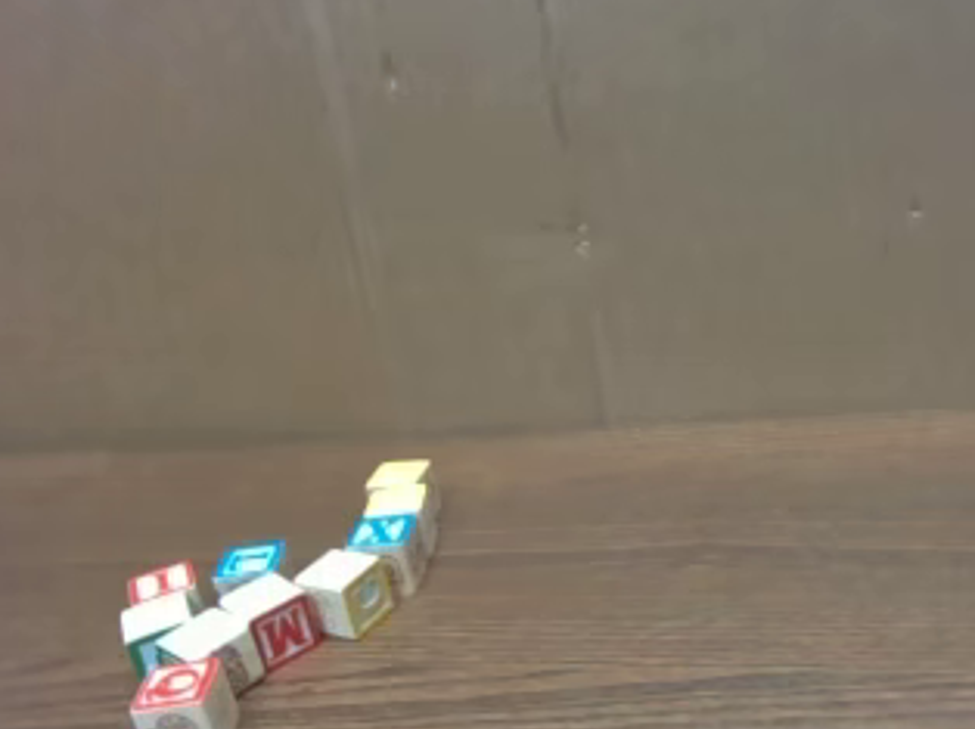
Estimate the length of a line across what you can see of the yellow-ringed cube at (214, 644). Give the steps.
Real size ~ 3.9 cm
Endpoints: (179, 629), (262, 665)
Apparent size = sqrt((262 - 179)**2 + (665 - 629)**2) = 90 px
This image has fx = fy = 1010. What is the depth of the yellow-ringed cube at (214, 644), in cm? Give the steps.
Distance = focal length * real size / apparent size = 1010 * 3.9 / 90 = 43.8 cm
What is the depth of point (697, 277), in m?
0.600
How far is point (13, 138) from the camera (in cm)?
67.6
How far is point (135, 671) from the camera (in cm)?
44.7
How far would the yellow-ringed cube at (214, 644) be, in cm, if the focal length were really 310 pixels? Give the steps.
Distance = focal length * real size / apparent size = 310 * 3.9 / 90 = 13.4 cm
